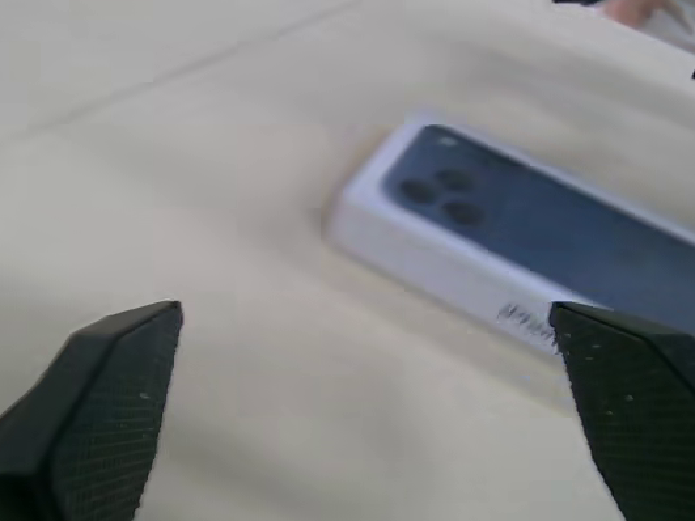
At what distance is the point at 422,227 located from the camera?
19.2 cm

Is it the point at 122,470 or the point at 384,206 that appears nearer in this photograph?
the point at 122,470

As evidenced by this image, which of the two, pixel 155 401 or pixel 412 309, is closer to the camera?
pixel 155 401

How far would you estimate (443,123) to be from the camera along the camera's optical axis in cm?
24.3

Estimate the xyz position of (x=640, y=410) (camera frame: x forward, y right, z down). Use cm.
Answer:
(7.5, 4.2, 2.1)

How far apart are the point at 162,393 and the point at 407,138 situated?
0.169 metres

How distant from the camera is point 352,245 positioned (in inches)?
8.01

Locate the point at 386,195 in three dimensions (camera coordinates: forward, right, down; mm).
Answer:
(198, 15, -24)

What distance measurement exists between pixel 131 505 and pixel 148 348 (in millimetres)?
23

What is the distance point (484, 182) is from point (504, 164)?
0.070 feet

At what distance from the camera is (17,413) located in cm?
5.8

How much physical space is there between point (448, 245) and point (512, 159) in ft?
0.239

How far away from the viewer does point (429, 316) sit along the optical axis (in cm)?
19.5

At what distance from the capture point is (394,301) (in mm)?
196

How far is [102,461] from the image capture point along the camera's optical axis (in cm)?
6.3

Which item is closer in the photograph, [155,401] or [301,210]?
[155,401]

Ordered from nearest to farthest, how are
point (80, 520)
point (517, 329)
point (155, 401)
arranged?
point (80, 520) < point (155, 401) < point (517, 329)

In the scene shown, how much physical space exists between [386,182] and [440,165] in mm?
30

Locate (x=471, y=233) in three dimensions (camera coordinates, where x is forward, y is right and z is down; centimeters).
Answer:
(19.6, 4.6, -1.0)

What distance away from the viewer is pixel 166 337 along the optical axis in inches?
3.58

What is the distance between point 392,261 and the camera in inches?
7.86

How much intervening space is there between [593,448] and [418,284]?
0.116 m

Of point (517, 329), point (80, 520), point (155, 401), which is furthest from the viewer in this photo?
point (517, 329)
